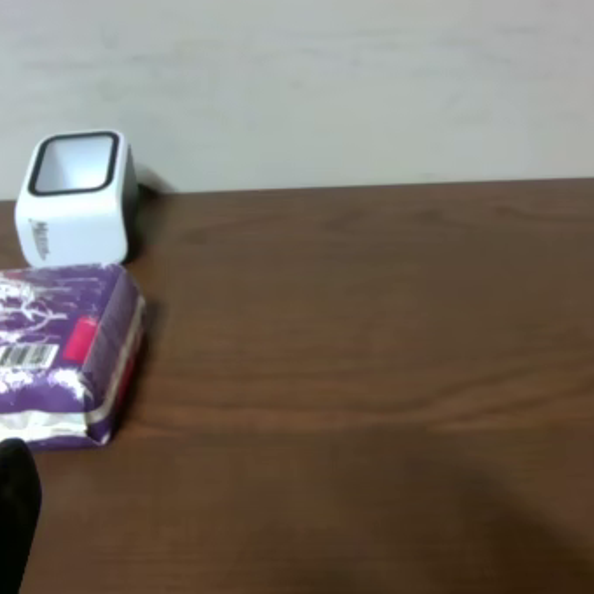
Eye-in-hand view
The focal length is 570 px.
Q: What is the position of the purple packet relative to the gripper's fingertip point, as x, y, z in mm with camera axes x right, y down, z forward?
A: [-158, 12, 200]
